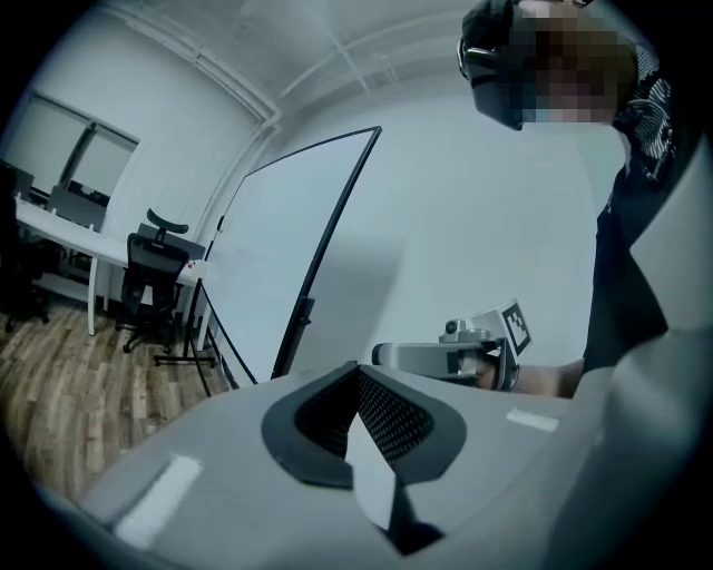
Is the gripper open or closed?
The gripper is closed at its tips, around a thin white piece.

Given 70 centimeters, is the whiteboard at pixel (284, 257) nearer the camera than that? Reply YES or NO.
YES

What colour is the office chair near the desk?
Black

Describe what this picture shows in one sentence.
A wrist-level fisheye view shows a gripper with dark textured fingers holding a thin white piece, with a person holding a grey device, a whiteboard, and an office desk and chair in the background.

